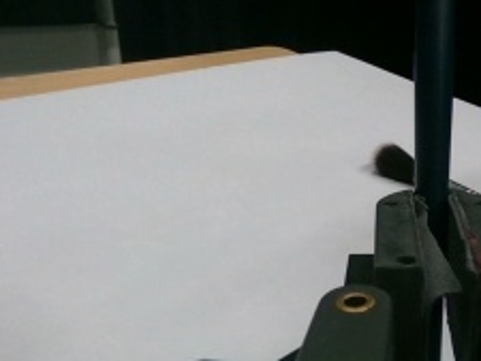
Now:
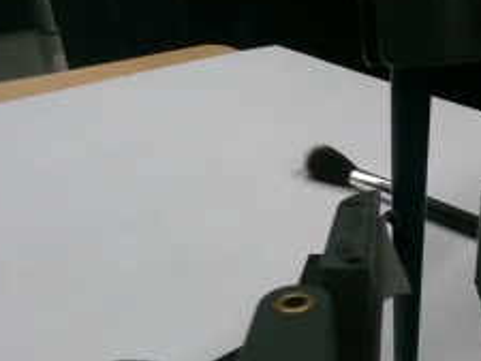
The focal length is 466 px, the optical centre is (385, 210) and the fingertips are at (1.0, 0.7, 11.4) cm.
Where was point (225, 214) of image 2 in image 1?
[302, 200]
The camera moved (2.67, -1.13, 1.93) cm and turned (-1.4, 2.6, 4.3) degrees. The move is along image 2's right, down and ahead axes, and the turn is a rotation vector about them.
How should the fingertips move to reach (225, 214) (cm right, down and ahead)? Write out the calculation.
Same point in image 1: (302, 200)
Lens distortion: small
With the camera's turn undone = (302, 200) rotated by (1.4, -2.6, -4.3) degrees = (279, 196)
Parallax in x = 279 − 225 = 54 px
Pixels from centre = 279 − 385 = -106 px
Depth = (focal length × move right − pixels from centre × move ahead) / parallax = (466 × 2.67 − (-106) × 1.93) / 54 = (1244.22 − (-204.58)) / 54 = 1448.8 / 54 = 26.8 cm
Right of the camera = (x − centre x) × depth / focal length = (225 − 385) × 26.8 / 466 = -9.2 cm
Down from the camera = (y − centre y) × depth / focal length = (214 − 210) × 26.8 / 466 = 0.2 cm
Offset = (right, down, depth) − fingertips = (-9.2, 0.2, 26.8) − (1.0, 0.7, 11.4) = (-10.2, -0.5, 15.4) cm
Between the fingers? no
